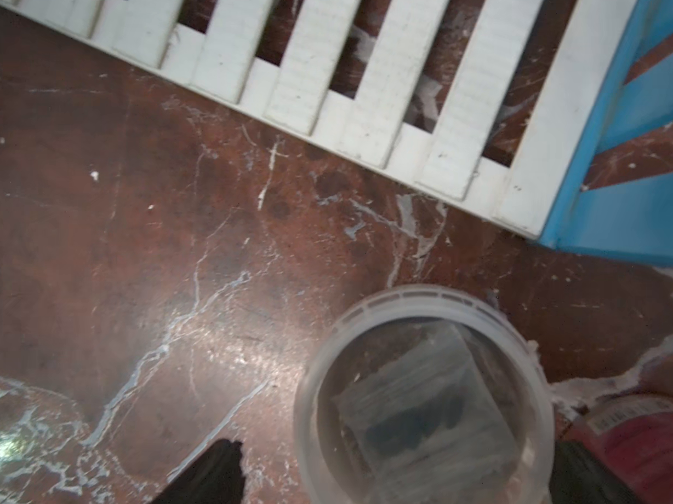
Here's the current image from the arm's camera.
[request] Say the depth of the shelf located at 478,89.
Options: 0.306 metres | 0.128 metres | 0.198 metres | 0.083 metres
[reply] 0.128 metres
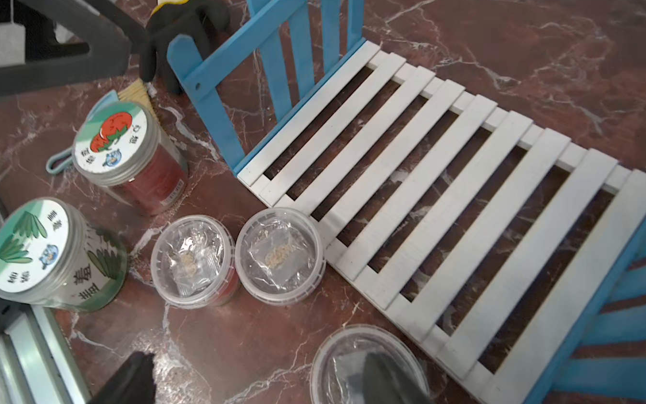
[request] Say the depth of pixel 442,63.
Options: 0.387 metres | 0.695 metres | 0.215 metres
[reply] 0.387 metres
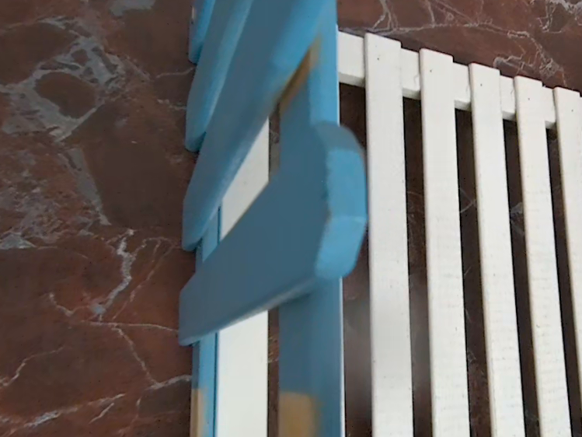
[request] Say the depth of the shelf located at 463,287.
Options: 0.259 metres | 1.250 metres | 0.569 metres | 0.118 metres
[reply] 0.259 metres
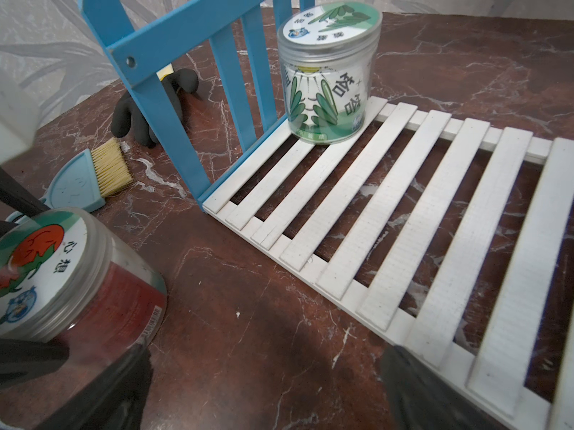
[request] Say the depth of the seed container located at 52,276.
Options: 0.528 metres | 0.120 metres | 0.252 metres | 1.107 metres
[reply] 0.120 metres
